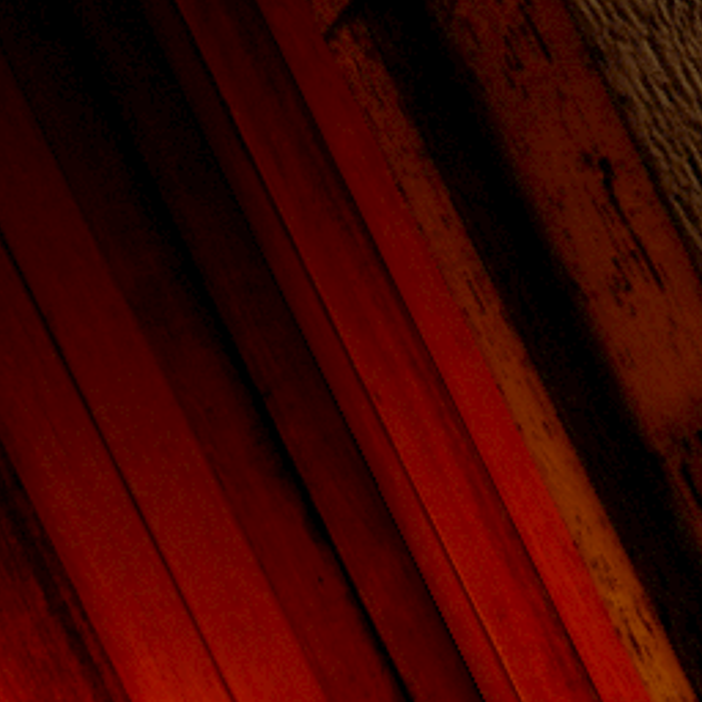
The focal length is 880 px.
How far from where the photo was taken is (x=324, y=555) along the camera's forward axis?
3.87 ft

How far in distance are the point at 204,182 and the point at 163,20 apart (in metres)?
0.23

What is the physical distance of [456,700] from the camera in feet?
4.01

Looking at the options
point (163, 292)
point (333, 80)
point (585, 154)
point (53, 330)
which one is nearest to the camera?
point (585, 154)

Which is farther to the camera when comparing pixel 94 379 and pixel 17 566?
pixel 94 379

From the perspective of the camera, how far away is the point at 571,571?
99cm

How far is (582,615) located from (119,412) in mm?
595

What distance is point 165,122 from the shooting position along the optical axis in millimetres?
1217

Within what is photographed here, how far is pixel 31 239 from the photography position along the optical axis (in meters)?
1.10

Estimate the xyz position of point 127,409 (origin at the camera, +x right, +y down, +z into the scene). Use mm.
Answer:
(-260, 67, 1104)

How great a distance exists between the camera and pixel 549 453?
0.76 metres

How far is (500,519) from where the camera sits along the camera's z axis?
1.05 m

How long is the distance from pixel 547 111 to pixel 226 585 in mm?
709

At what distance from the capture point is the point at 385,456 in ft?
3.93

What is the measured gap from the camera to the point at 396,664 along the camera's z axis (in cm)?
119

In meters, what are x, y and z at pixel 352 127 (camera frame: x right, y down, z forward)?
(0.01, -0.25, 0.98)

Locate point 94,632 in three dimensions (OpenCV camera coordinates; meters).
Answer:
(-0.27, 0.31, 1.03)

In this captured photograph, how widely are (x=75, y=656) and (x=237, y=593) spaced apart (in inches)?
7.5

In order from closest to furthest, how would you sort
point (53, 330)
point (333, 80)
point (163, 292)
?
point (333, 80)
point (53, 330)
point (163, 292)

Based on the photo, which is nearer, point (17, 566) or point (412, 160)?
point (412, 160)

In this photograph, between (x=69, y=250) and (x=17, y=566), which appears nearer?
(x=17, y=566)

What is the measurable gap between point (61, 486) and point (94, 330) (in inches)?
7.4

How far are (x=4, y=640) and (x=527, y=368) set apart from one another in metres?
0.63
